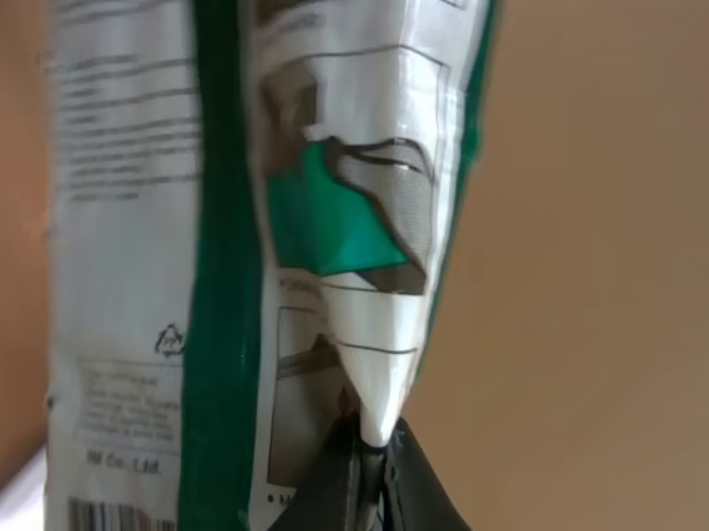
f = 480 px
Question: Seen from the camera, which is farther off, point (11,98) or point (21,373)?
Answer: I think point (11,98).

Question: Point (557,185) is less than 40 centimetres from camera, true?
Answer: Yes

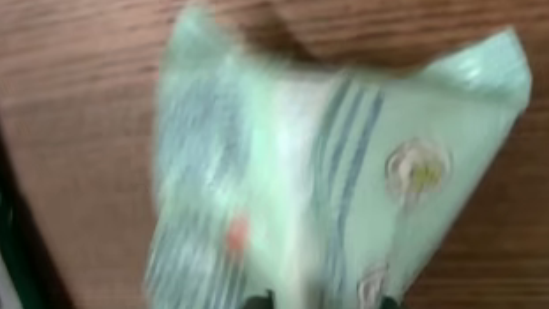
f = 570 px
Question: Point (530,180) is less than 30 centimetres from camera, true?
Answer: Yes

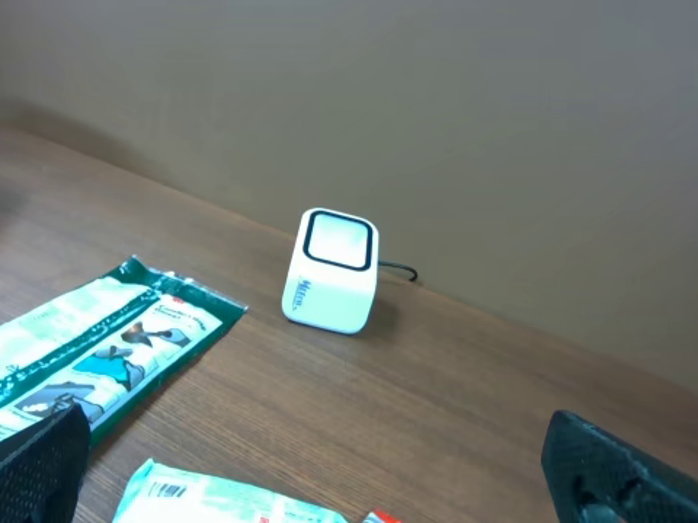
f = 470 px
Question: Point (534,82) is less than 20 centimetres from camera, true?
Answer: No

